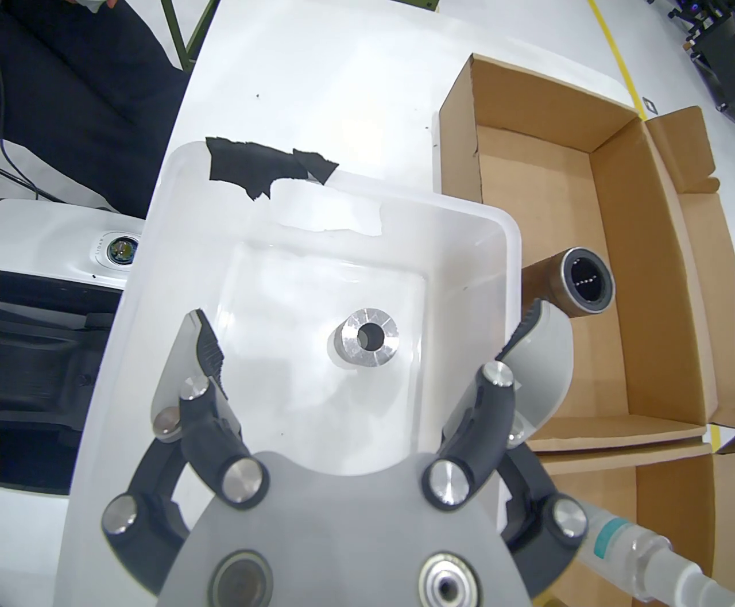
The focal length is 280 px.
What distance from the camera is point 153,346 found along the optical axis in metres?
0.142

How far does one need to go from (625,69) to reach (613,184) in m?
2.194

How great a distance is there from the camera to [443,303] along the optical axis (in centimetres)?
22.5

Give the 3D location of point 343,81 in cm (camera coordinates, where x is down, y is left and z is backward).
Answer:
(-22.4, 1.8, -28.7)

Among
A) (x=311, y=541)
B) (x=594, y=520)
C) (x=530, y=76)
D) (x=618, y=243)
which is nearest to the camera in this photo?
(x=311, y=541)

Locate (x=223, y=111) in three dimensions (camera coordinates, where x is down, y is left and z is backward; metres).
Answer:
(-0.170, 0.130, -0.255)

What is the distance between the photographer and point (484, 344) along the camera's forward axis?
163 mm

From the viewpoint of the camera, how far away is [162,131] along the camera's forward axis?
451mm

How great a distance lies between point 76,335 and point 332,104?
57.5cm

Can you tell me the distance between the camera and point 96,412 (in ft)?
0.344

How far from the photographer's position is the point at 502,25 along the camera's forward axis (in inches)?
52.34

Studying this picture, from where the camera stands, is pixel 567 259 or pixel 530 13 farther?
pixel 530 13

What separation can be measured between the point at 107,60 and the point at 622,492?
0.833 metres

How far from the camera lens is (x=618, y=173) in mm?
285

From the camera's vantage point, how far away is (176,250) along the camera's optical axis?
0.153m

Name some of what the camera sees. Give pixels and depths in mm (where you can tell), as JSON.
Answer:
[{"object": "dark cylindrical bearing", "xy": [573, 282]}, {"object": "small clear bottle", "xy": [631, 550]}, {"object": "translucent white bin", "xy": [511, 231], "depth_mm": 159}]

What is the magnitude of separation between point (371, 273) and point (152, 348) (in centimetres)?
16.2

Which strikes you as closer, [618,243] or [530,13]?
[618,243]
